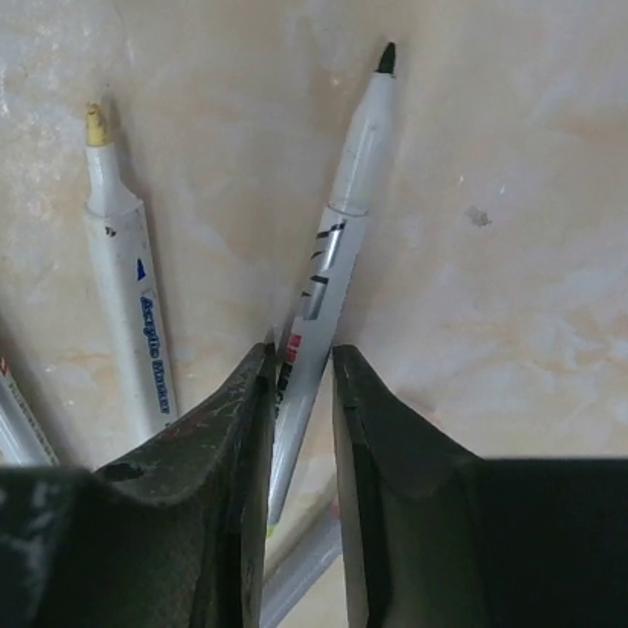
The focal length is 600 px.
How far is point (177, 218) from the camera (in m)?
0.13
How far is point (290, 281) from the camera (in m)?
0.14
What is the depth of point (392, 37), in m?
0.12
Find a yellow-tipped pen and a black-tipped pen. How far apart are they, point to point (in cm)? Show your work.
Yellow-tipped pen: pixel (124, 272), depth ~ 12.7 cm
Black-tipped pen: pixel (345, 186), depth ~ 13.3 cm
Offset across the image ~ 5.1 cm
Depth offset = 13.3 - 12.7 = 0.6 cm
Distance = sqrt(offset across the image**2 + depth offset**2) = sqrt(5.1**2 + 0.6**2) = 5.1 cm
